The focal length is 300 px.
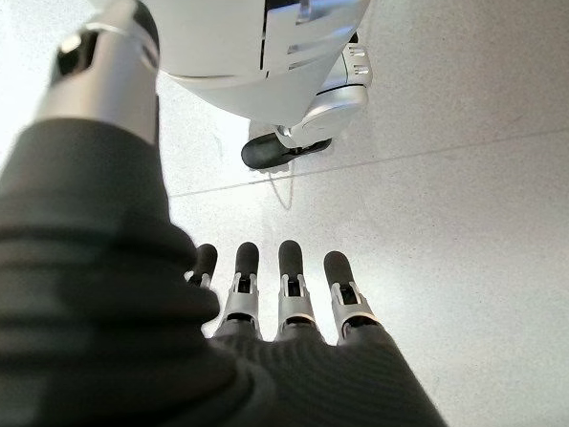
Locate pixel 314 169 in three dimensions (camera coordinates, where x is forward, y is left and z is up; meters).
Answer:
(0.681, -0.066, 0.101)

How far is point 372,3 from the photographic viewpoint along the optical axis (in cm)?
64.2

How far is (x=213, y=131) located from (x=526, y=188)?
725mm

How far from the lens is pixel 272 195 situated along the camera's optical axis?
67.8cm

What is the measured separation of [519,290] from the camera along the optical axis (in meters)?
0.78

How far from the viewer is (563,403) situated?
2.736 ft

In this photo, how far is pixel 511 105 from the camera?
721 mm

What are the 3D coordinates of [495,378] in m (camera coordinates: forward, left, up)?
(0.799, -0.491, -0.385)

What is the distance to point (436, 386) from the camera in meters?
0.79

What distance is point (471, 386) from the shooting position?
79.5 cm

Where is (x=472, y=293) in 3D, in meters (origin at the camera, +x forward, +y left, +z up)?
(0.768, -0.431, -0.182)

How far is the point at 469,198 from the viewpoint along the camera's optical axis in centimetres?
73.7

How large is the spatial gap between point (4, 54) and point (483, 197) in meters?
1.09

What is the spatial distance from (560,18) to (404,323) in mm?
774

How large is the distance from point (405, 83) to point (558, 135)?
1.237ft

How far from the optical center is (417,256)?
740mm

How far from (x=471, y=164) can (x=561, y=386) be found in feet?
1.94

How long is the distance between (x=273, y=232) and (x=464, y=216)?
43.9 cm
